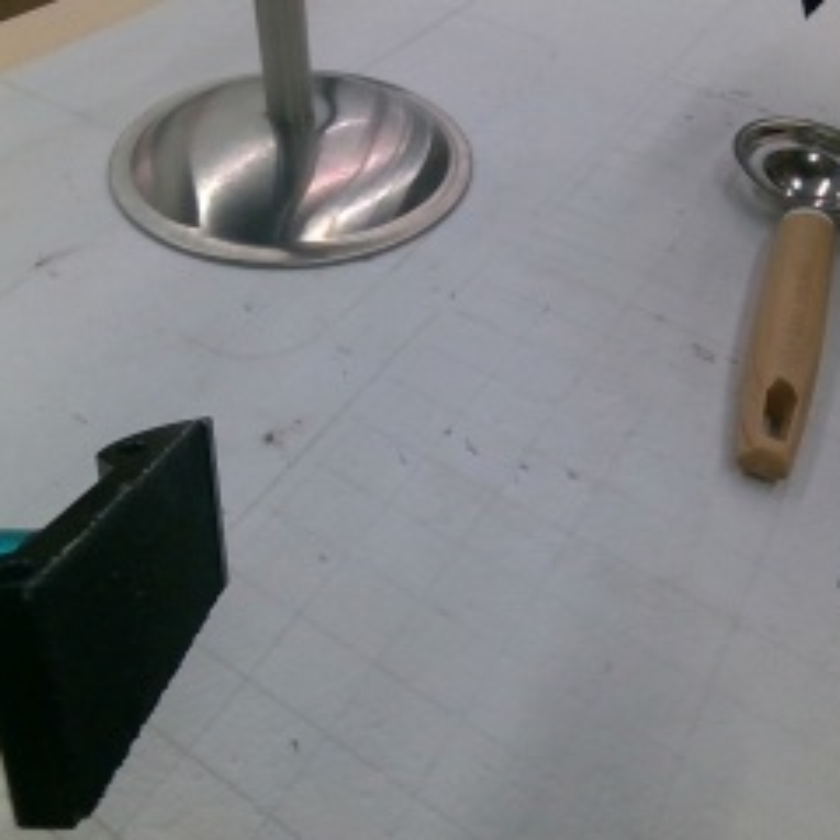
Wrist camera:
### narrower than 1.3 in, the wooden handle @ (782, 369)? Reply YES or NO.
YES

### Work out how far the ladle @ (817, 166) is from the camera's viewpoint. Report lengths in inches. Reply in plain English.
Close to 13.1 in.

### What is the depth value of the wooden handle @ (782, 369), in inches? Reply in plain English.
It's 9.3 in away.

